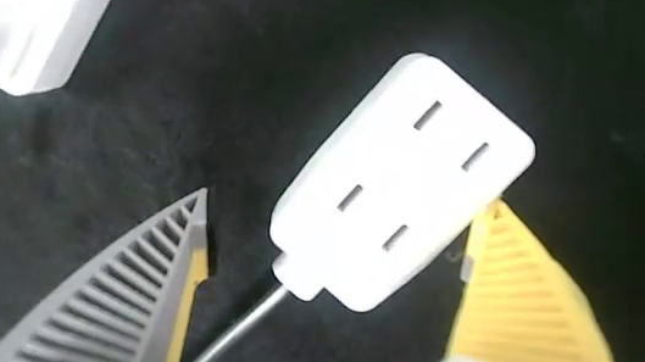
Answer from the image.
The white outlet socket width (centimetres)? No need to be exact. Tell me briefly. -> The white outlet socket is roughly 3 centimetres across.
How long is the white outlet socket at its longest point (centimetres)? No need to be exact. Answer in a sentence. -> Along its longest axis, the white outlet socket measures 6 centimetres.
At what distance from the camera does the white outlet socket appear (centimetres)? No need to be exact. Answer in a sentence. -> The camera depth at the white outlet socket is 11 centimetres.
